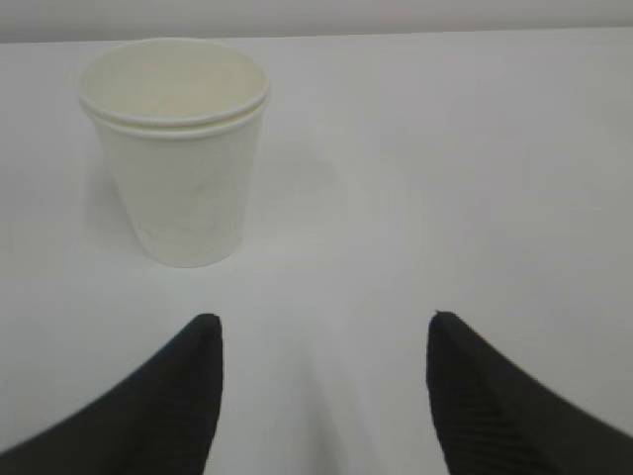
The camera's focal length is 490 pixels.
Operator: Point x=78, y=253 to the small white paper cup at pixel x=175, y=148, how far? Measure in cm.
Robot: About 9.3 centimetres
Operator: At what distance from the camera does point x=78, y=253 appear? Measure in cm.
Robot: About 23.7 centimetres
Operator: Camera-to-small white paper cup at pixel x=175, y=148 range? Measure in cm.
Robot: About 18.3 centimetres
